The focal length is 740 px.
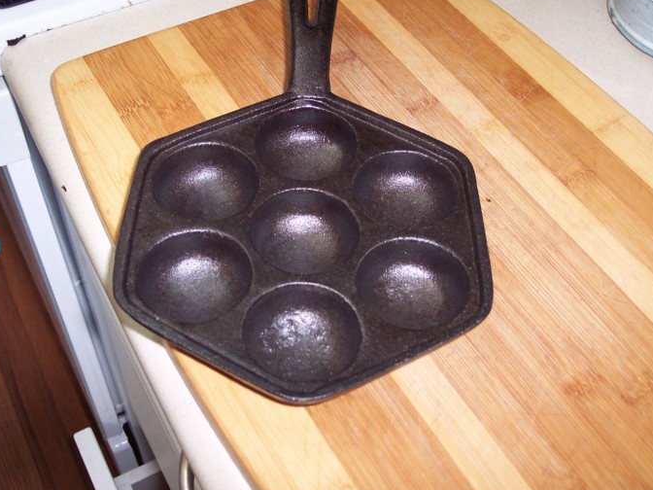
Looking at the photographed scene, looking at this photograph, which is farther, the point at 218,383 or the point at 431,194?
the point at 431,194

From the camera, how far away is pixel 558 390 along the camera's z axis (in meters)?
0.53

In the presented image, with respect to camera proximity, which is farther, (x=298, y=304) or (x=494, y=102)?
(x=494, y=102)

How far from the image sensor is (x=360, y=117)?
2.02 feet

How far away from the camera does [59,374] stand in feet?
4.67

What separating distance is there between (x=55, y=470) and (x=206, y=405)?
960 millimetres

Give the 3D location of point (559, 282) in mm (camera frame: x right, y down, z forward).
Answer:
(178, 29, 574)

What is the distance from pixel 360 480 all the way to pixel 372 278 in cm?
16

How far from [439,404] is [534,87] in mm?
332

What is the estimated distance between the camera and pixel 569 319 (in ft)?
1.83

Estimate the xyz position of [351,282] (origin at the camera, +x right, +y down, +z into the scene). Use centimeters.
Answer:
(2, 3, 53)

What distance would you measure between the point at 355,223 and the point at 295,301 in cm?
8

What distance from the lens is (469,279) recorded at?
534 mm

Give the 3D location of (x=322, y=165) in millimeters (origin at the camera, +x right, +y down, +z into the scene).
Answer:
(-4, -69, 640)

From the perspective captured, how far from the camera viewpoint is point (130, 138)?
2.04ft

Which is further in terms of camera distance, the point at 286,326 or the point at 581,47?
the point at 581,47

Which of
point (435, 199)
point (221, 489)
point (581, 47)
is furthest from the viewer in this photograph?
point (581, 47)

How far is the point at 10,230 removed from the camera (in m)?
1.60

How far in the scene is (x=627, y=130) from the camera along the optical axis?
66 centimetres

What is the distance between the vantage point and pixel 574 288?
0.57m

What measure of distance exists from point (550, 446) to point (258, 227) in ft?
0.86

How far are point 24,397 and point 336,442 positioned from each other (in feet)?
3.56

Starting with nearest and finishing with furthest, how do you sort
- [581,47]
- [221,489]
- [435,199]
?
[221,489] < [435,199] < [581,47]
